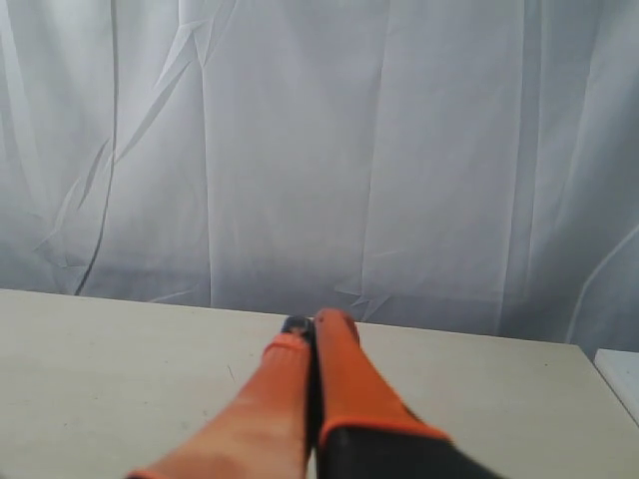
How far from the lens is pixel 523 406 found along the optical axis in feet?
1.973

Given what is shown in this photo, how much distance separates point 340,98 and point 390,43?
0.321 feet

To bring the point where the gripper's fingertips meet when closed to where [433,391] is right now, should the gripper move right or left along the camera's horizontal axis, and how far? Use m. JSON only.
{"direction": "right", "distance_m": 0.144}

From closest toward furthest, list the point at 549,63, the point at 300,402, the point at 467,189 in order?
1. the point at 300,402
2. the point at 549,63
3. the point at 467,189

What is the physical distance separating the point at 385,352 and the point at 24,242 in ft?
2.013

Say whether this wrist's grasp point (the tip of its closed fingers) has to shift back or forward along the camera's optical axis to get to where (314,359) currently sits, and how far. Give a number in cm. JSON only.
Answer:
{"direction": "back", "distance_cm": 2.2}

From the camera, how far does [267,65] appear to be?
2.255ft

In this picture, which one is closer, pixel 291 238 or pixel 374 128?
pixel 374 128

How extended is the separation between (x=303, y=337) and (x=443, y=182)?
0.660 m

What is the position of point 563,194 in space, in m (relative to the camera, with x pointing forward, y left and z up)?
(0.722, -0.357, 0.036)

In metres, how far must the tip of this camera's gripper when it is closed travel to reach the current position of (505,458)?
0.503

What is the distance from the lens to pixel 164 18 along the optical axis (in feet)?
2.219

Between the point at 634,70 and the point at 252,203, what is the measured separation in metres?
0.555

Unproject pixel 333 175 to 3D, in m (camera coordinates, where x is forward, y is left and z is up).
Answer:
(0.739, -0.024, 0.066)

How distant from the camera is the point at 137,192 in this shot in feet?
2.534

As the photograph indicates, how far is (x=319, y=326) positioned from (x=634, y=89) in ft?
2.358

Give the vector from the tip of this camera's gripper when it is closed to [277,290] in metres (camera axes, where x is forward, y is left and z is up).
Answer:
(0.699, 0.068, -0.088)

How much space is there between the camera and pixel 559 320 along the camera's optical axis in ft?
2.630

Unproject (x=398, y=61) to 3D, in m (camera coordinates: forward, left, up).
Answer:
(0.671, -0.110, 0.214)

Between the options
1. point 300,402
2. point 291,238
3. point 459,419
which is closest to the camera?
point 300,402

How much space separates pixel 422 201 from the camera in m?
0.743

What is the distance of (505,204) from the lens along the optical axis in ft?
2.407

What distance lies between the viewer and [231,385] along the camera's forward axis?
23.40 inches

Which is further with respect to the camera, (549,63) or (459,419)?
(549,63)

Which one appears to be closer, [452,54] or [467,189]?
[452,54]

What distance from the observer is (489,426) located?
0.567 metres

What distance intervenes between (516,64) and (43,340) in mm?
720
